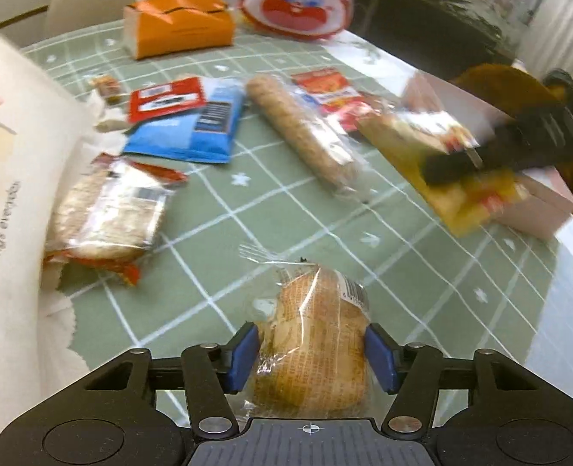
camera to the point at (195,412) distance pls
a: 36 mm
b: 12 mm
c: 21 mm
d: 64 mm
Answer: d
Tell me the distance from the camera to the point at (165,184).
a: 219 mm
b: 421 mm
Answer: a
What distance separates the point at (557,280) from the camera?
a: 72 mm
b: 112 mm
c: 174 mm
d: 271 mm
Answer: d
